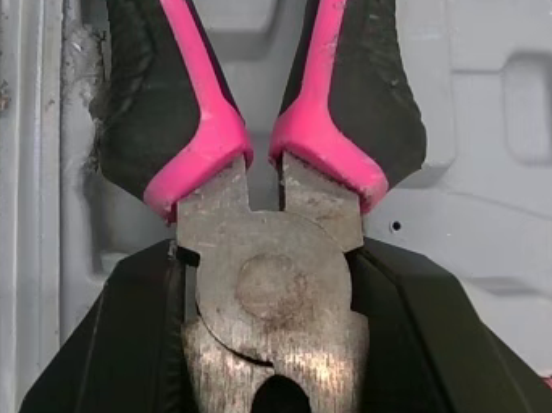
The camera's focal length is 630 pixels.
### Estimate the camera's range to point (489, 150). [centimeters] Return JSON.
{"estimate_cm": 13}

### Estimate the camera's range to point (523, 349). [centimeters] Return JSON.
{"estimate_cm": 12}

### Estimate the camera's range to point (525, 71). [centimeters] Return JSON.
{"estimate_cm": 14}

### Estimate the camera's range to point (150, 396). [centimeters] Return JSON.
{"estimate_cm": 6}

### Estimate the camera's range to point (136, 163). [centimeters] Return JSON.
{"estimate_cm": 9}

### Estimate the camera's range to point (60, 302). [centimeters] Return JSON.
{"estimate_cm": 10}

